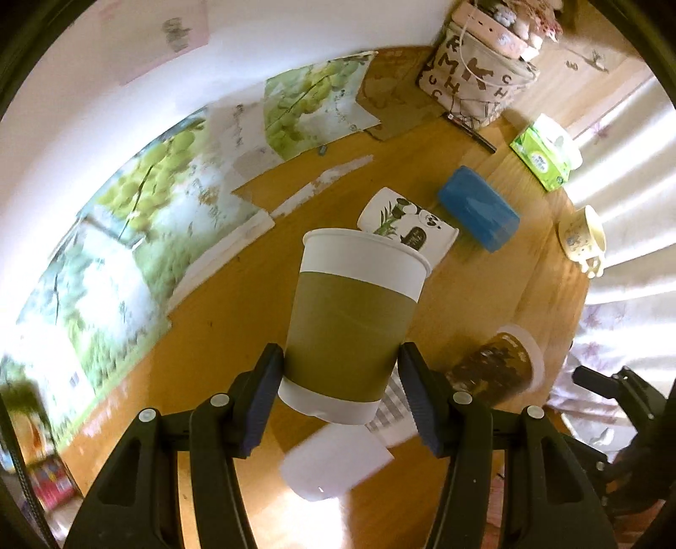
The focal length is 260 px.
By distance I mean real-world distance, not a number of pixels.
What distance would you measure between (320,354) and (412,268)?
52 millimetres

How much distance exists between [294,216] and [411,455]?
295 millimetres

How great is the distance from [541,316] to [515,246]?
11.8cm

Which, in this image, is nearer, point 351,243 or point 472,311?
point 351,243

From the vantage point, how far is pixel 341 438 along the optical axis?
186 millimetres

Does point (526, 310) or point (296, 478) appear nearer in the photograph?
point (296, 478)

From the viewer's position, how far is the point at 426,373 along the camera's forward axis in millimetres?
88

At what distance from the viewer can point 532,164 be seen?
36.1cm

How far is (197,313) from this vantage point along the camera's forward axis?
0.230m

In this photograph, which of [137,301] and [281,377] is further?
[137,301]

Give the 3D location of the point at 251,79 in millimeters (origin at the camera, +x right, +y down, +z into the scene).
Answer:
(-80, -185, 173)

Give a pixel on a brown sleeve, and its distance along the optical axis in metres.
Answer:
[353, 325], 0.101 metres

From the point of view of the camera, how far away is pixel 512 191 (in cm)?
35.0

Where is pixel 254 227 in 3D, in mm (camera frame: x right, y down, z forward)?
(-87, -57, 256)

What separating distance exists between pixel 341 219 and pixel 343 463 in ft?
0.787

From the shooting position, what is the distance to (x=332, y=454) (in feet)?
0.585

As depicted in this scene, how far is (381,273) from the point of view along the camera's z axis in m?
0.101

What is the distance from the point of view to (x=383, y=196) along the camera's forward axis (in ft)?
0.766
